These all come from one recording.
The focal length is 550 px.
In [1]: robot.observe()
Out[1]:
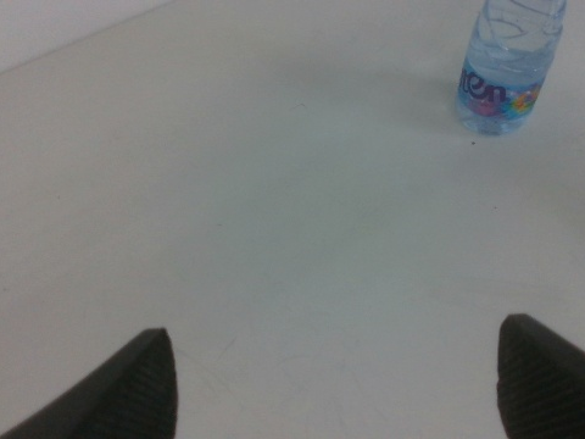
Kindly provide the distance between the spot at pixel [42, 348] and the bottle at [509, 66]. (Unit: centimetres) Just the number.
38.4
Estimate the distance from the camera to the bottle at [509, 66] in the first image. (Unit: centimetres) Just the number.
40.1
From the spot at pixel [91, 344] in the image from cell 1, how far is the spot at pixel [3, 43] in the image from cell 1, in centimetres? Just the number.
32.6
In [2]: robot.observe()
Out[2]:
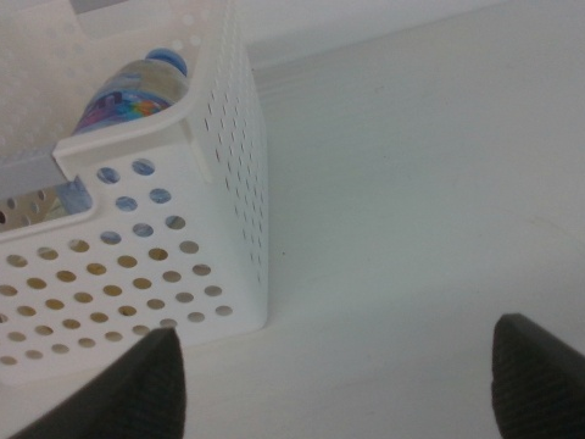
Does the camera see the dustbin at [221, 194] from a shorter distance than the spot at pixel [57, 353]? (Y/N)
Y.
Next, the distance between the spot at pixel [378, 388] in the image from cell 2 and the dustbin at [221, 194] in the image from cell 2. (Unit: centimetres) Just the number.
12.0
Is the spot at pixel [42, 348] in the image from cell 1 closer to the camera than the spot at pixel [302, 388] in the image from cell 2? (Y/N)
N.
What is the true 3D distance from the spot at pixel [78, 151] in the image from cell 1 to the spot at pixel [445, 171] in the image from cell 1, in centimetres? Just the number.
31.2
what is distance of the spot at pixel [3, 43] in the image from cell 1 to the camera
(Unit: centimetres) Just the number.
53.8
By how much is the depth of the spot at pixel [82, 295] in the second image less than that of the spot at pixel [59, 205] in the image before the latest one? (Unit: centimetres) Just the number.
17.1
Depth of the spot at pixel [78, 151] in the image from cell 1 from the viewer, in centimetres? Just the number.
49.0
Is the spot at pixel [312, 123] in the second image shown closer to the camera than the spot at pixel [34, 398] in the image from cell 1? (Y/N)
N.
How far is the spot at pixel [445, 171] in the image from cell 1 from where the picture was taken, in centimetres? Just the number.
44.4
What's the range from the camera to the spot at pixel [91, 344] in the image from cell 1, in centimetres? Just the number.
38.0
